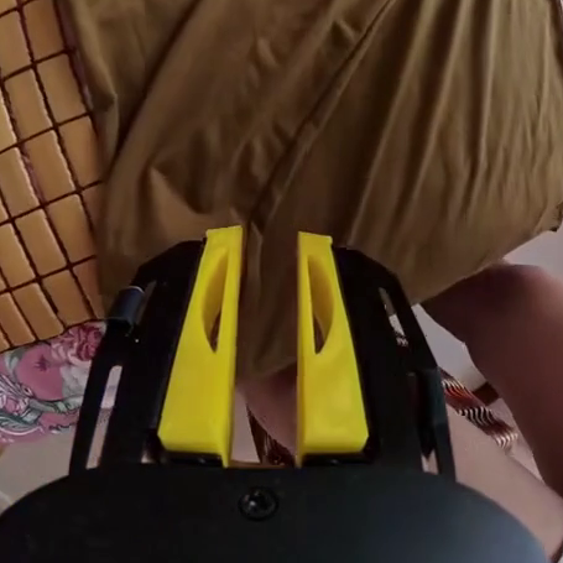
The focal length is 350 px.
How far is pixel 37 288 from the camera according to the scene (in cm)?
16.3

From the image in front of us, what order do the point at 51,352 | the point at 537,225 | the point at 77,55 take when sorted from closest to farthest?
the point at 77,55
the point at 51,352
the point at 537,225

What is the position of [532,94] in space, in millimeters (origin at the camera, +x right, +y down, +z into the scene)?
(203, -140, 207)

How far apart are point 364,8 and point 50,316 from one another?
25.1 cm

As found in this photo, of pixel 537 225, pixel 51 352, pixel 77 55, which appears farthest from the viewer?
pixel 537 225

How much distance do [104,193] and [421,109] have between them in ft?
0.622

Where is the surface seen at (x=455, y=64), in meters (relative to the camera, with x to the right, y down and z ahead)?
(0.116, -0.136, 0.180)

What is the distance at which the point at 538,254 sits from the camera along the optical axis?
987 mm

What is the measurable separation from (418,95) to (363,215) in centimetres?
8.3

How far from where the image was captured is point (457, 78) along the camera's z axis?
0.184 meters

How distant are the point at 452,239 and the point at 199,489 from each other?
235 mm

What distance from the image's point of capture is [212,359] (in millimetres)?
78

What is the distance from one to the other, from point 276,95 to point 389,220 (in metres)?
0.103

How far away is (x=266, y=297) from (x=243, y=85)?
0.121m

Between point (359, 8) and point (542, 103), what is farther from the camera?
point (542, 103)

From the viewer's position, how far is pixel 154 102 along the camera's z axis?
0.148 meters

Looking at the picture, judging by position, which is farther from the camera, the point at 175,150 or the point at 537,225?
the point at 537,225

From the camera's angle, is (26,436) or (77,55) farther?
(26,436)

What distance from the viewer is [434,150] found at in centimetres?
20.0

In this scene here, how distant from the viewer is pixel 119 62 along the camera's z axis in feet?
0.448

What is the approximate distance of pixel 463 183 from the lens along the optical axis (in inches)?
8.47

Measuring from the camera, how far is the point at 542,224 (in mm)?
278

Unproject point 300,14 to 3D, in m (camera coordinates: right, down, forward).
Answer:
(0.011, -0.141, 0.149)
